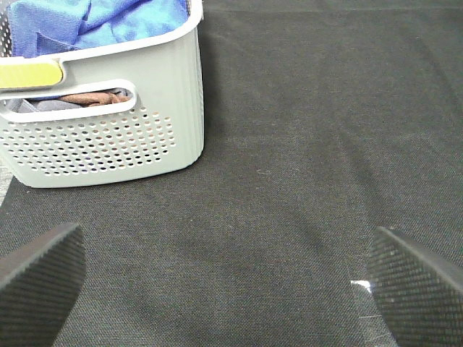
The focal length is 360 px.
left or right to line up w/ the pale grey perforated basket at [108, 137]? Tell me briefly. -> left
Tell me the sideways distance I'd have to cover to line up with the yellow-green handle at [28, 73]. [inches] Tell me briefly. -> About 6.2 in left.
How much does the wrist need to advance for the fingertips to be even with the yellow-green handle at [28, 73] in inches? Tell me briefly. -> About 7.7 in, forward only.
